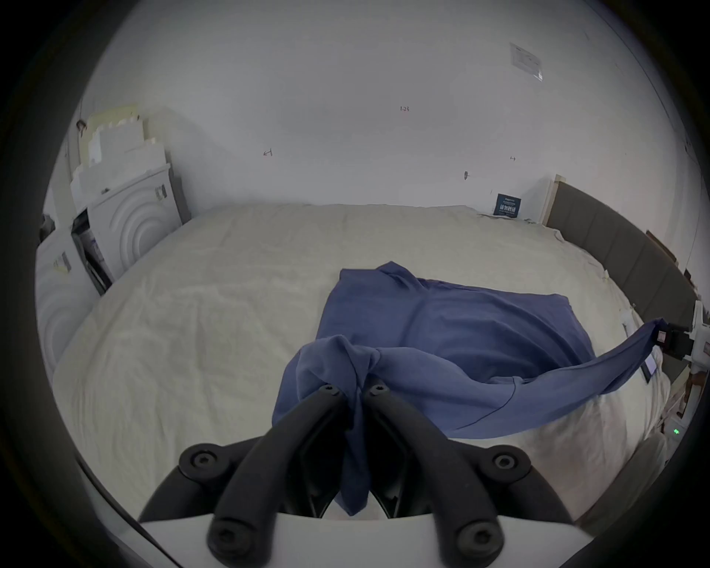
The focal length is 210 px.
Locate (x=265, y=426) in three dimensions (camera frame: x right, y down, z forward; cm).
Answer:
(-12.0, 19.0, 22.2)

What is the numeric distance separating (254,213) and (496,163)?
1223mm

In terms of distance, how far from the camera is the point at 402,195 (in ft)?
3.168

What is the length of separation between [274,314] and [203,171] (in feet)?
3.627

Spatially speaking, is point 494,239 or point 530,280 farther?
point 494,239

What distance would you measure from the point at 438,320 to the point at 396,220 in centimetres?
50.2

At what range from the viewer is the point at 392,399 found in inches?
3.24

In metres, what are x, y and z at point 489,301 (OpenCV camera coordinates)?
(0.292, 0.037, 0.397)

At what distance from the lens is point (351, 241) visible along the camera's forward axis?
60.5 centimetres

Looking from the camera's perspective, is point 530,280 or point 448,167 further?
point 448,167

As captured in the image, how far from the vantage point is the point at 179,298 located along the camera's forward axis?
0.396 m

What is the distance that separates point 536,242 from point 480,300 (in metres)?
0.599

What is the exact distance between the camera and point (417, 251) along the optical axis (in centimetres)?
56.3

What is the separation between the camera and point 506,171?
2.702 feet

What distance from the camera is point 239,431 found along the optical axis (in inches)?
8.30

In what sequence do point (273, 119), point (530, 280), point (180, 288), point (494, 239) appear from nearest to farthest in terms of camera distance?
1. point (180, 288)
2. point (530, 280)
3. point (494, 239)
4. point (273, 119)

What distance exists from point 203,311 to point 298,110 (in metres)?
0.919

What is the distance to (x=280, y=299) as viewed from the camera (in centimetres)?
40.6

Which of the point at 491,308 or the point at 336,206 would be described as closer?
the point at 491,308

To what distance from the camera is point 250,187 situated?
0.945 m

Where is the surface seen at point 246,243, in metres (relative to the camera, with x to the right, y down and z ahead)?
(-0.344, -0.130, 0.597)

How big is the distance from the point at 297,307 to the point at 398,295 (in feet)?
0.640

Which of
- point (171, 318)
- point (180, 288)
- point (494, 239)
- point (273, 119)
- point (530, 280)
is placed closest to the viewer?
point (171, 318)
